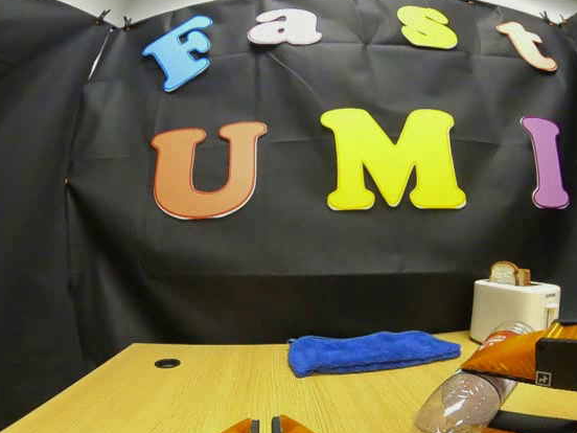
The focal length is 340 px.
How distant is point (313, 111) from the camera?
0.803 meters

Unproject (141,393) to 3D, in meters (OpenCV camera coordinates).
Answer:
(-0.237, 0.310, 0.423)

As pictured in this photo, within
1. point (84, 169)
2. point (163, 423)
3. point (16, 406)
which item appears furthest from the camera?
point (84, 169)

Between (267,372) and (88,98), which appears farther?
(88,98)

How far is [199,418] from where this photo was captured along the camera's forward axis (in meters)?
0.353

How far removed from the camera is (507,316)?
52.0 cm

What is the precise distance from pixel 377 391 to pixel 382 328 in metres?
0.284

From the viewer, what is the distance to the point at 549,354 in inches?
5.88

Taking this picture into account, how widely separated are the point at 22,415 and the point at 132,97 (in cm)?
104.3

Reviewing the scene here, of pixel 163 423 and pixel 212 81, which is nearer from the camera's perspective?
pixel 163 423

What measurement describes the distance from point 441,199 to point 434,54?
52.0cm

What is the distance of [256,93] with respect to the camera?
837mm

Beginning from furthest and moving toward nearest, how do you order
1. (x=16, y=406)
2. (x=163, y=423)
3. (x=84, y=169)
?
(x=84, y=169)
(x=16, y=406)
(x=163, y=423)

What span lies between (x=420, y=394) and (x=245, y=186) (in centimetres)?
61.2

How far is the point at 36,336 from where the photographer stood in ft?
2.013

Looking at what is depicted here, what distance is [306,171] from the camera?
77.8 cm

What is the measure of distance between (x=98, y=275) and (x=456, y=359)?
2.908 feet

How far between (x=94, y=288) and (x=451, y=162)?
98.6 centimetres

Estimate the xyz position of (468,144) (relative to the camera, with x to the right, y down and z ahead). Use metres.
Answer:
(0.454, -0.231, 0.752)

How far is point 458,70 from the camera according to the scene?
0.798 meters

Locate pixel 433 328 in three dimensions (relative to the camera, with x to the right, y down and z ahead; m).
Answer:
(0.353, 0.286, 0.703)

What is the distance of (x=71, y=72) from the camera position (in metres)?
0.806

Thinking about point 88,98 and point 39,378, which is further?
point 88,98
